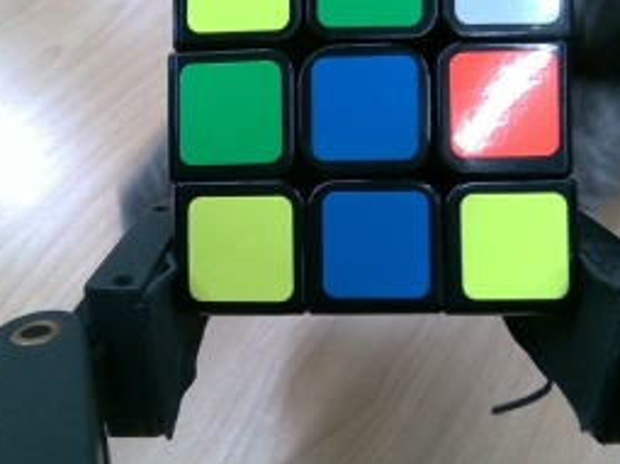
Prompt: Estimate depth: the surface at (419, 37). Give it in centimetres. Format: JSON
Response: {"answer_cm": 7.6}

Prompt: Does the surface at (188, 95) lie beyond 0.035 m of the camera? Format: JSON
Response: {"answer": true}

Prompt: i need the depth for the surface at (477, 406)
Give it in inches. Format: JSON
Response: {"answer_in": 5.7}

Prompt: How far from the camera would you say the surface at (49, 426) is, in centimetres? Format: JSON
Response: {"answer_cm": 5.3}

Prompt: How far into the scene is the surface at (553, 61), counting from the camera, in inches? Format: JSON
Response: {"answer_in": 2.9}

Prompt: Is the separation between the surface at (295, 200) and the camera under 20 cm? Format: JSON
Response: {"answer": true}

